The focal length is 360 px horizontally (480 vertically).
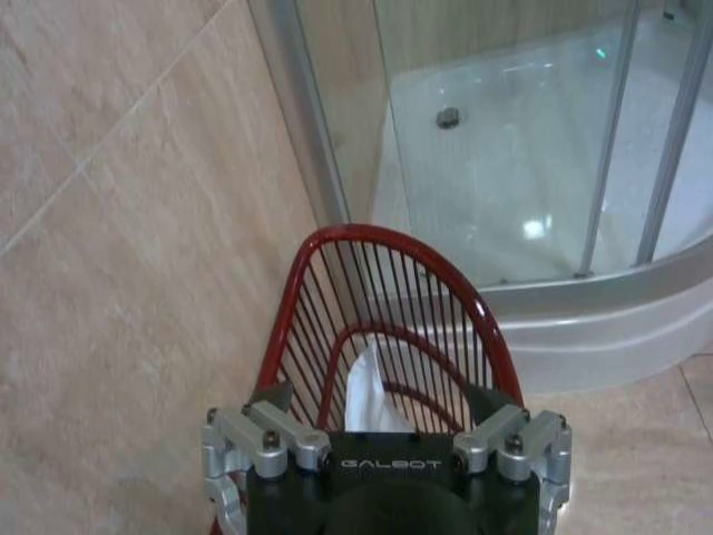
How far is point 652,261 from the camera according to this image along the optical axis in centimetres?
58.9

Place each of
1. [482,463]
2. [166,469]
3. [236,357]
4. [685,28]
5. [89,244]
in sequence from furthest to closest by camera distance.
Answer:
[685,28] → [236,357] → [166,469] → [89,244] → [482,463]

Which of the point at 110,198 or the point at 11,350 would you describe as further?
the point at 110,198

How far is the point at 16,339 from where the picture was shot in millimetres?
173

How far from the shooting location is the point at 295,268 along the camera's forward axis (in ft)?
1.41

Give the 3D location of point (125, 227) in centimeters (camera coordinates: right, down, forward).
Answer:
(-15.2, -2.0, 23.2)

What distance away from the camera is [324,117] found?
1.553 feet

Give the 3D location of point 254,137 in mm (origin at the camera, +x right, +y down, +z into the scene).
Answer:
(-114, -106, 384)

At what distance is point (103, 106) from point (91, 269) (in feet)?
0.25

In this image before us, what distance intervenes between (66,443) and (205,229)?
0.491 feet

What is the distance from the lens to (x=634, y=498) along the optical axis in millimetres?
584

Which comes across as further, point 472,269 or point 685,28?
point 472,269

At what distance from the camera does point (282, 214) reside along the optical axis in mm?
433

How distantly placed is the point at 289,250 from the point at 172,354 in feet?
0.65

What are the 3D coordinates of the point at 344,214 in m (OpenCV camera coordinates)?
(-0.025, -0.063, 0.543)

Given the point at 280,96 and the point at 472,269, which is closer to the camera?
the point at 280,96

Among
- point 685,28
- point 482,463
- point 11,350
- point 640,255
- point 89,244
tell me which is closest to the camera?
point 482,463

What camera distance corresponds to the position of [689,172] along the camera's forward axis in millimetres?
771

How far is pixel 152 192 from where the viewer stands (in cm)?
25.3

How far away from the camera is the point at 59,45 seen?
0.654 feet

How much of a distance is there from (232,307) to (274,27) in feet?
0.81

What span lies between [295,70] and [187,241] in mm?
224

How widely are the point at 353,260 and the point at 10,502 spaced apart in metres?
0.37
